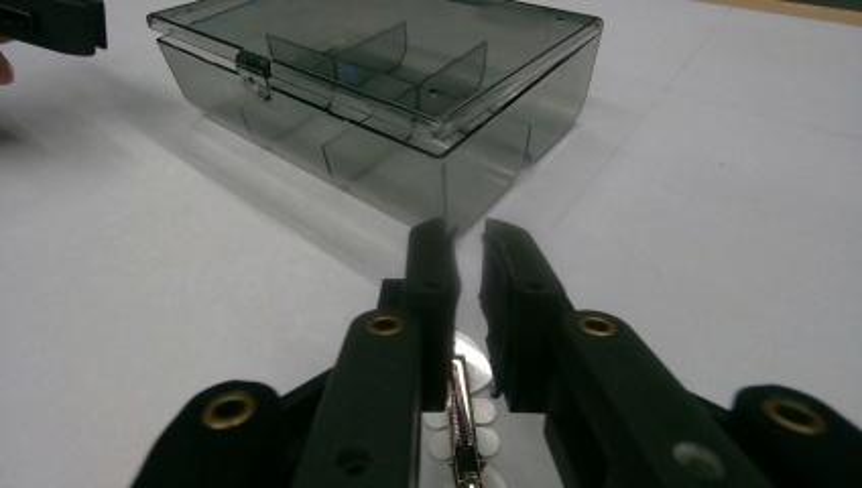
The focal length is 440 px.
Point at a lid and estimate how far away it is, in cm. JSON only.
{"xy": [411, 66], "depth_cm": 27.6}
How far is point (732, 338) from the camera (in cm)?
13.9
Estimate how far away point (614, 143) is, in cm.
21.4
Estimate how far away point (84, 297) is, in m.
0.164
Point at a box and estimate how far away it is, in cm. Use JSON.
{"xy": [385, 133], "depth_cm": 14.9}
